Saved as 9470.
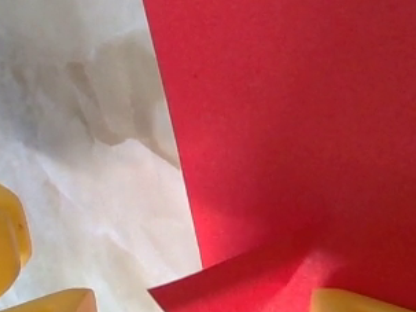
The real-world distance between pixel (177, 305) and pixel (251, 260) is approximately 1.7 centimeters.
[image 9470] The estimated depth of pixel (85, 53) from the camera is 12.9 centimeters.
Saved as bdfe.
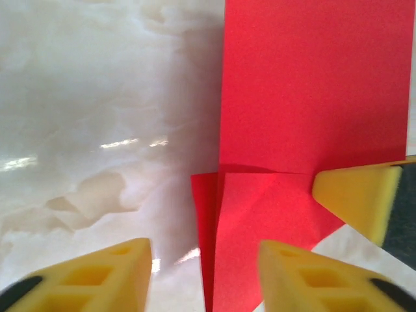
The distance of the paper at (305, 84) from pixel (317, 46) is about 2.1 centimeters.
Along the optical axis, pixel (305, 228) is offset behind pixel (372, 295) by 8.4 centimeters.
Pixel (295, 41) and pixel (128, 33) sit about 8.9 centimeters from each other.
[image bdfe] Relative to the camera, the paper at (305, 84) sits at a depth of 13.5 centimeters.
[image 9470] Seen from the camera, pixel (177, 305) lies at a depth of 10.1 centimeters.
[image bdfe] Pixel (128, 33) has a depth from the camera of 13.9 centimeters.
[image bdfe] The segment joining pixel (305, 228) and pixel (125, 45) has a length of 14.1 centimeters.
